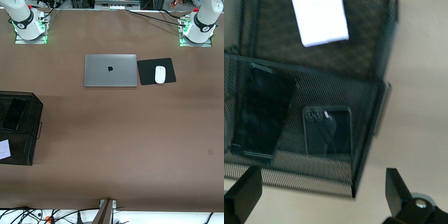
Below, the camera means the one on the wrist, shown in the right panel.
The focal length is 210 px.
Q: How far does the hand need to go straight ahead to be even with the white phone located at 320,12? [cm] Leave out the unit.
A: 25.6
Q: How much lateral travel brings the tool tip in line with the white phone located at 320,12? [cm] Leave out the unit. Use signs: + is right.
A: -2.3
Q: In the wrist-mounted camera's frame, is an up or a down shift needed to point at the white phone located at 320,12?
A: up
